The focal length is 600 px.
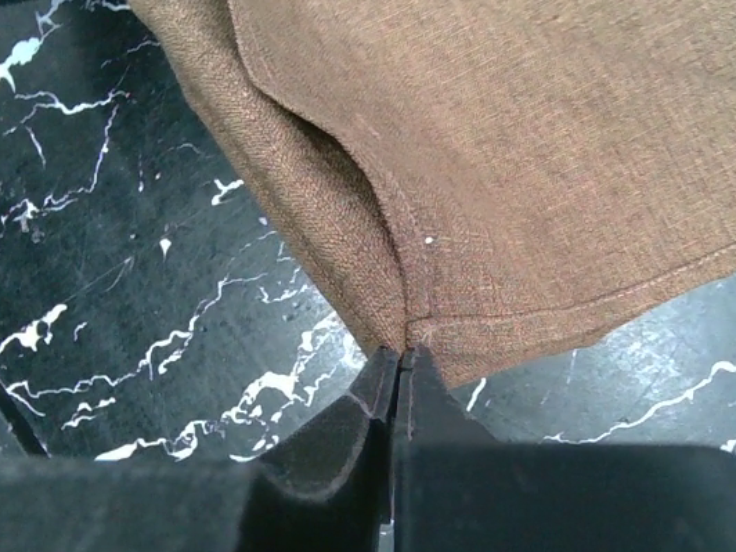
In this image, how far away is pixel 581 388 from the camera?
0.747 feet

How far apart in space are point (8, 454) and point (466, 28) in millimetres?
266

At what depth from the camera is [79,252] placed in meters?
0.263

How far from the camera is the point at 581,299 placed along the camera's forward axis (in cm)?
20.9

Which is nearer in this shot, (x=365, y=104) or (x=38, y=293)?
(x=365, y=104)

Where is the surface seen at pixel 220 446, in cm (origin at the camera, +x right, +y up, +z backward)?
(-6.1, -7.2, -25.8)

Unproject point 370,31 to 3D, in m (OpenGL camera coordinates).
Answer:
(0.001, 0.090, -0.222)

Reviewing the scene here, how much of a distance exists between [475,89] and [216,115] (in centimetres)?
9.2

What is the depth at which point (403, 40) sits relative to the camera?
22.2 cm

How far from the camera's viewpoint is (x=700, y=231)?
0.203m

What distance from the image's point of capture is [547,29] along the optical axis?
0.214 m

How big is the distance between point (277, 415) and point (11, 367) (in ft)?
0.391

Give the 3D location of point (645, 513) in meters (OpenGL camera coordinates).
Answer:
(0.015, -0.012, -0.030)

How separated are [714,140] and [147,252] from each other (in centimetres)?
22.4

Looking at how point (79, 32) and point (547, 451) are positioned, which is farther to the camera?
point (79, 32)

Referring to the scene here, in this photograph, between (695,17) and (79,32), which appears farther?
(79,32)

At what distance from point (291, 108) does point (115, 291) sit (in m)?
0.126

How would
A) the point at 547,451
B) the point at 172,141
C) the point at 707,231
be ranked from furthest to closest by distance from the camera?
the point at 172,141 > the point at 707,231 > the point at 547,451

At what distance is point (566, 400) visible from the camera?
9.02 inches

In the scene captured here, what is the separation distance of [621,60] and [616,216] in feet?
0.186

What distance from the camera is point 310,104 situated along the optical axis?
19.0 centimetres

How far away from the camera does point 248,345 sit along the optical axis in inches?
9.93

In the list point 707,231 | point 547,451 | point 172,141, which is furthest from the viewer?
point 172,141
